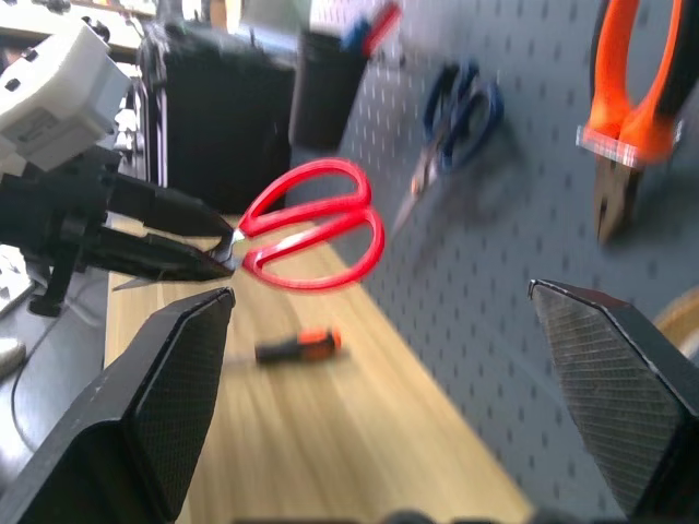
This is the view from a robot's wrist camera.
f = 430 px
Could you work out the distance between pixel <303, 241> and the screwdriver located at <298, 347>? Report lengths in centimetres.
18.4
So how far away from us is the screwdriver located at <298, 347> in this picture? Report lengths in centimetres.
40.0
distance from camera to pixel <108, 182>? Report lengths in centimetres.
20.1
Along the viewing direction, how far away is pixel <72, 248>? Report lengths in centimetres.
20.5
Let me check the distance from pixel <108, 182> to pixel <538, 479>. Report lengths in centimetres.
33.8
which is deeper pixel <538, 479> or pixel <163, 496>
pixel <538, 479>
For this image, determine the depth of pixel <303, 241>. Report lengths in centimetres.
24.1
